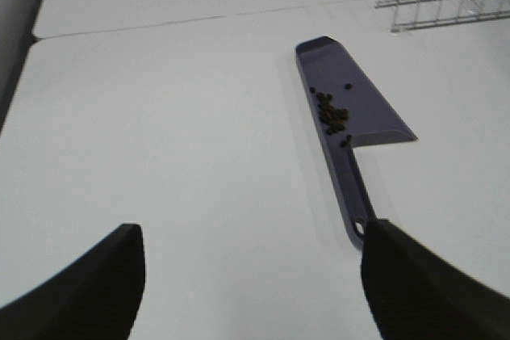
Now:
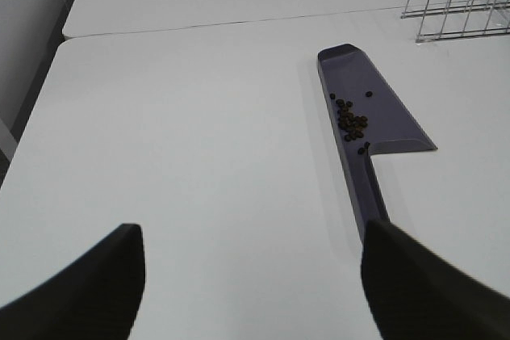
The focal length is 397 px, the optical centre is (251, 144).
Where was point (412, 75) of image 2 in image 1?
[389, 66]
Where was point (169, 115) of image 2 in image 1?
[149, 116]
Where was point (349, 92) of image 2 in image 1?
[329, 85]
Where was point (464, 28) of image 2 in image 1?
[437, 17]
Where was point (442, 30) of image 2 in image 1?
[416, 19]
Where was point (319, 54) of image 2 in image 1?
[296, 48]
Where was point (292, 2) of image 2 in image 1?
out of view
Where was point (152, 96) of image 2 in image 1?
[130, 97]
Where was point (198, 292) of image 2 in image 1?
[189, 295]
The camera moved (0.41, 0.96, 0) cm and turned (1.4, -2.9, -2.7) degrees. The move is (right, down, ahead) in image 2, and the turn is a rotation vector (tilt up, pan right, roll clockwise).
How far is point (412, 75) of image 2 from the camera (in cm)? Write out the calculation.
Match in image 1: (389, 66)
Lens distortion: small
Corrected for the turn = (389, 66) rotated by (-1.4, 2.9, 2.7) degrees = (415, 82)
Shift in y = 82 - 75 = 7 px, too small to triangulate
Depth by eye: about 58.0 cm
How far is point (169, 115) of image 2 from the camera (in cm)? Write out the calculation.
Match in image 1: (149, 116)
Lens distortion: small
Corrected for the turn = (149, 116) rotated by (-1.4, 2.9, 2.7) degrees = (171, 122)
Shift in y = 122 - 115 = 7 px, too small to triangulate
Depth by eye: about 54.6 cm
